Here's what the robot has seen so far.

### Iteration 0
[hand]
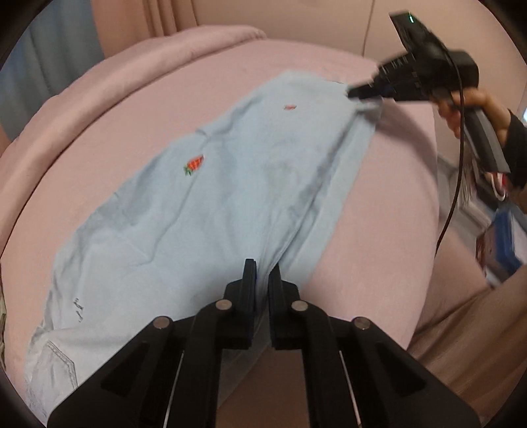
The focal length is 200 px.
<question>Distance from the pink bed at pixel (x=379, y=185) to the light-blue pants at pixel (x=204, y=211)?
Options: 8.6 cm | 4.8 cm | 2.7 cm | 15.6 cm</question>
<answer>15.6 cm</answer>

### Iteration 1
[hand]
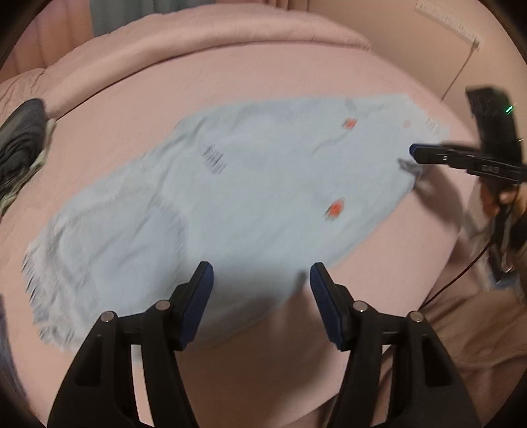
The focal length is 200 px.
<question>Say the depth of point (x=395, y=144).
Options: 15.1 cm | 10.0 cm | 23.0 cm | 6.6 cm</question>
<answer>23.0 cm</answer>
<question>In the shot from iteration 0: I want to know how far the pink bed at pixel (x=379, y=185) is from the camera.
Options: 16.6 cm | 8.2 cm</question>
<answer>16.6 cm</answer>
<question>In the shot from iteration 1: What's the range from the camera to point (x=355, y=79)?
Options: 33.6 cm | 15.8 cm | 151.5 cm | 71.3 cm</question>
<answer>33.6 cm</answer>
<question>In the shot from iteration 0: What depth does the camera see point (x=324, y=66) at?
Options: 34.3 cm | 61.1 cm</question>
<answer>34.3 cm</answer>
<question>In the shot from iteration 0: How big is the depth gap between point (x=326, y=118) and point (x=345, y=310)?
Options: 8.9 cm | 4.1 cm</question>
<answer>8.9 cm</answer>
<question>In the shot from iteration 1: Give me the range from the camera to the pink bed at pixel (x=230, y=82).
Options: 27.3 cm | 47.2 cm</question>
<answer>27.3 cm</answer>
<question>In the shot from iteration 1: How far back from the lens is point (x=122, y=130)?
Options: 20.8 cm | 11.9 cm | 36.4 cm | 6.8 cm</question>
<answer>20.8 cm</answer>
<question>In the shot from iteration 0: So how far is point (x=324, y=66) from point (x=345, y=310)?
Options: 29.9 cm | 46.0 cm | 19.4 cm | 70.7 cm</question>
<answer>46.0 cm</answer>
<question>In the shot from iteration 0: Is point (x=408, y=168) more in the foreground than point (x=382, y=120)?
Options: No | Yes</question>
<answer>Yes</answer>
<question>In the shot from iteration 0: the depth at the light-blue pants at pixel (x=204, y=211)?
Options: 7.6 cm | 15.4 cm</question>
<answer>15.4 cm</answer>
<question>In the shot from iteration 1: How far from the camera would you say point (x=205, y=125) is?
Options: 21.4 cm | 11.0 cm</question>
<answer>21.4 cm</answer>
